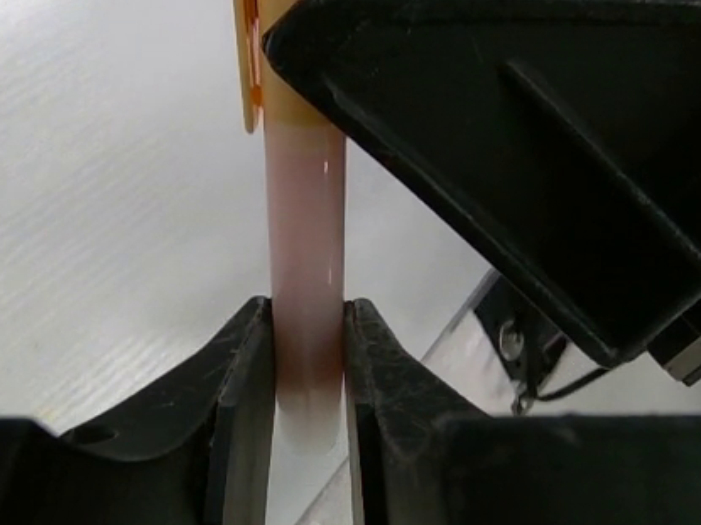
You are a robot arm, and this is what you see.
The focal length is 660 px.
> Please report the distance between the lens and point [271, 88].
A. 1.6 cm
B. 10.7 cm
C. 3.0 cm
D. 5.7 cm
B. 10.7 cm
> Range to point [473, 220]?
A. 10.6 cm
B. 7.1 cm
A. 10.6 cm
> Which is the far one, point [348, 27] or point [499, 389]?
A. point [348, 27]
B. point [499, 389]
B. point [499, 389]
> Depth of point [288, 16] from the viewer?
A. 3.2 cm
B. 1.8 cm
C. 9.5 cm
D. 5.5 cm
C. 9.5 cm
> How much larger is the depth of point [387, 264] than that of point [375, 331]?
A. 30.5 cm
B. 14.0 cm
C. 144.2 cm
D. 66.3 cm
A. 30.5 cm
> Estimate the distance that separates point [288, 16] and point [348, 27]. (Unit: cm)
0.9 cm
